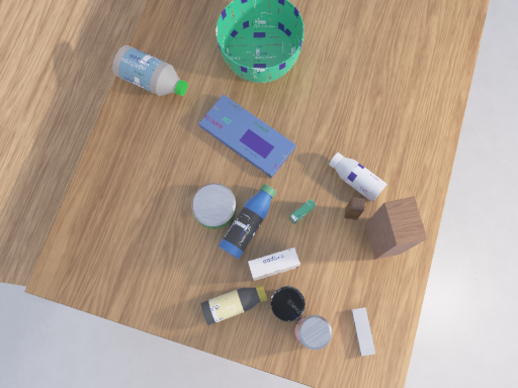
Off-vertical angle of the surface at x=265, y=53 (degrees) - 90°
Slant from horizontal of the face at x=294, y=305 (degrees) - 0°
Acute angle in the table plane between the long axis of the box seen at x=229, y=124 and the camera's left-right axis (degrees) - 37°
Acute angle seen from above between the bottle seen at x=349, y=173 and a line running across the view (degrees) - 40°
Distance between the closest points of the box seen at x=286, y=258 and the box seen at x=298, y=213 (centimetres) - 5.1 cm
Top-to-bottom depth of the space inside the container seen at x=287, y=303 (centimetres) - 5.2 cm
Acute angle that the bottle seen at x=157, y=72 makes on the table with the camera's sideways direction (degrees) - 27°
